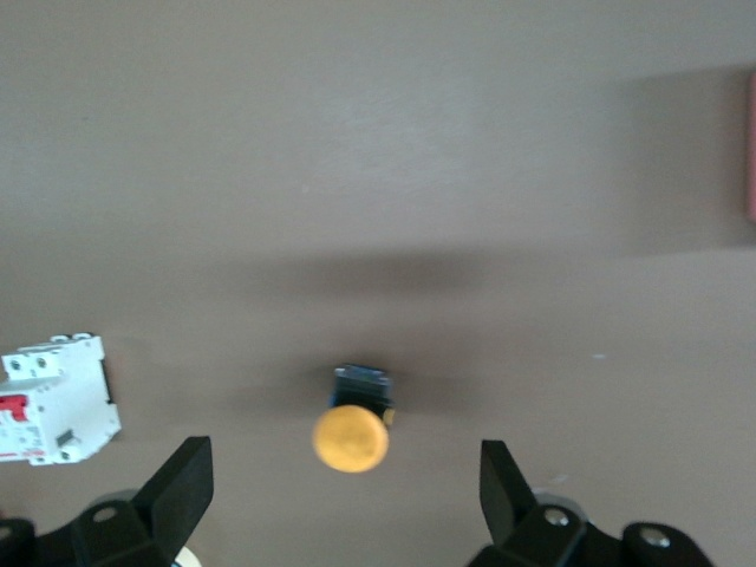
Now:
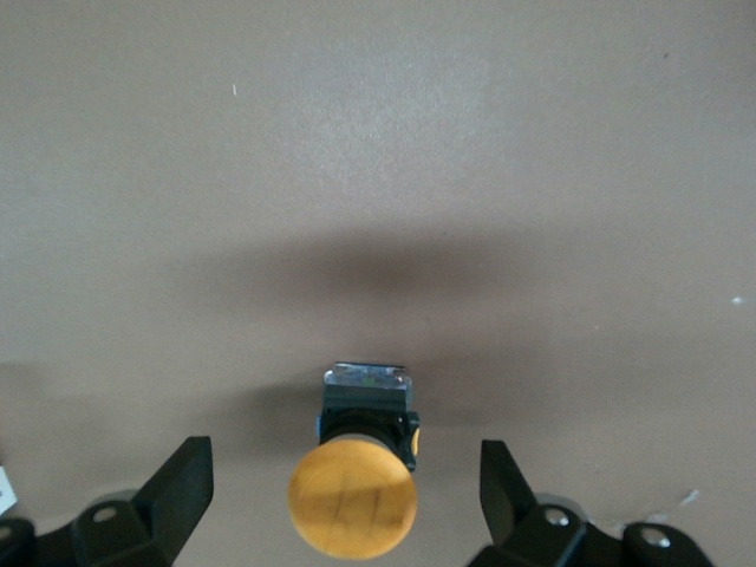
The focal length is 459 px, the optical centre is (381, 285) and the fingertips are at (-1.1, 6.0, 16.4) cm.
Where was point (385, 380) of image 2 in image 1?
[374, 379]
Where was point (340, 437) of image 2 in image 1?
[344, 406]
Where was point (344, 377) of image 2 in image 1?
[350, 373]
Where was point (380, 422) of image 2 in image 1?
[369, 401]
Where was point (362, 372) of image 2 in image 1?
[360, 372]
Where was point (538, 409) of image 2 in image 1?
[467, 397]
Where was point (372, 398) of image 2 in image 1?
[365, 388]
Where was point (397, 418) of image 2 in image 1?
[380, 401]
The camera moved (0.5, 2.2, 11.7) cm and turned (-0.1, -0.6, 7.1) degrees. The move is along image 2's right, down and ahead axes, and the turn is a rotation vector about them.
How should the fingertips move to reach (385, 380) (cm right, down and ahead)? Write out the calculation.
Match in image 1: (374, 379)
Lens distortion: small
Without the rotation = (374, 379) rotated by (0.1, 0.6, -7.1) degrees = (390, 378)
Shift in x = 390 - 385 = 5 px, too small to triangulate
Depth by eye ≈ 19.4 cm
Right of the camera = (x - centre x) × depth / focal length = (385 - 381) × 19.4 / 459 = 0.2 cm
Down from the camera = (y - centre y) × depth / focal length = (380 - 285) × 19.4 / 459 = 4.0 cm
Offset = (right, down, depth) - fingertips = (0.2, 4.0, 19.4) - (-1.1, 6.0, 16.4) = (1.3, -2.0, 3.0) cm
If I closed now, would that point be between the fingertips? no
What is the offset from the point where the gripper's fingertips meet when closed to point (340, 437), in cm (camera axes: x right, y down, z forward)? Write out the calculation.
Match in image 1: (344, 406)
Lens distortion: small
Without the rotation = (344, 406) rotated by (0.1, 0.6, -7.1) degrees = (364, 408)
Shift in y = 408 - 437 = -29 px
Pixels from centre = 408 - 285 = 123 px
Depth = (focal length × move down - pixels from centre × move ahead) / shift = (459 × 2.2 - 123 × 11.7) / (-29) = (1009.8 - 1439.1) / (-29) = -429.3 / (-29) = 14.8 cm
Right of the camera = (x - centre x) × depth / focal length = (340 - 381) × 14.8 / 459 = -1.3 cm
Down from the camera = (y - centre y) × depth / focal length = (437 - 285) × 14.8 / 459 = 4.9 cm
Offset = (right, down, depth) - fingertips = (-1.3, 4.9, 14.8) - (-1.1, 6.0, 16.4) = (-0.2, -1.1, -1.6) cm
If I closed now, would that point be between the fingertips? maybe
